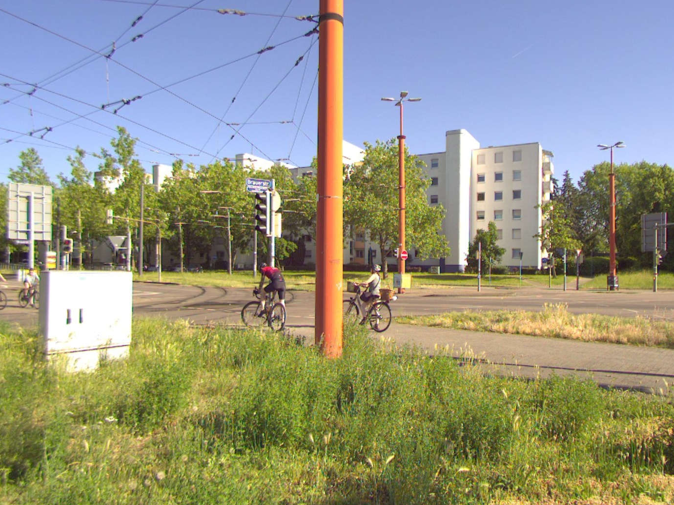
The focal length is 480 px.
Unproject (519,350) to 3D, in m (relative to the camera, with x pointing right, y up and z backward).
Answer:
(3.29, -1.70, -8.50)

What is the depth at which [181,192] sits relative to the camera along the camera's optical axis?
196 feet

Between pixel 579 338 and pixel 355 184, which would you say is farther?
pixel 355 184

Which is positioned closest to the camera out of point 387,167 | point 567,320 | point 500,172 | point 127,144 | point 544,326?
point 544,326

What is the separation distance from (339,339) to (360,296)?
471 cm

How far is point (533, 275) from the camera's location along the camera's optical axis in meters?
56.7

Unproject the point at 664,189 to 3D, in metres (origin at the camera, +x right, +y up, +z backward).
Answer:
(43.27, 8.00, -61.83)

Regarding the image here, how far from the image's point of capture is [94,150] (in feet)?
147

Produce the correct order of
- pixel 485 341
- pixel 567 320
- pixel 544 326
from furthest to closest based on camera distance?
1. pixel 567 320
2. pixel 544 326
3. pixel 485 341

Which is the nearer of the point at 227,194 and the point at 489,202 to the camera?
the point at 227,194

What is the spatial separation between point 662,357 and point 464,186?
66308mm

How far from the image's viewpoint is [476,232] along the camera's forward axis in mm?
59572

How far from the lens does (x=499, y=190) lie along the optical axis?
71.2 metres

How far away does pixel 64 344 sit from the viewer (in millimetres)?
6720

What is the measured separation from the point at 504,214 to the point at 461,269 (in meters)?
10.7

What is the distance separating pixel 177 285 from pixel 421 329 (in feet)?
87.0

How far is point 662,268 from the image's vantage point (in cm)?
5594

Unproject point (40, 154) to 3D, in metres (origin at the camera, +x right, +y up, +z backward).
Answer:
(-34.66, 11.01, -57.87)

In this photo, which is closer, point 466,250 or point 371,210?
point 371,210

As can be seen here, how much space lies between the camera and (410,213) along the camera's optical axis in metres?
53.3

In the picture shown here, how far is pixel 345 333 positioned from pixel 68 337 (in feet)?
12.7

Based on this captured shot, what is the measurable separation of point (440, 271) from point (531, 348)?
2191 inches

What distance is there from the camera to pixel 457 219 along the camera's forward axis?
69972 mm
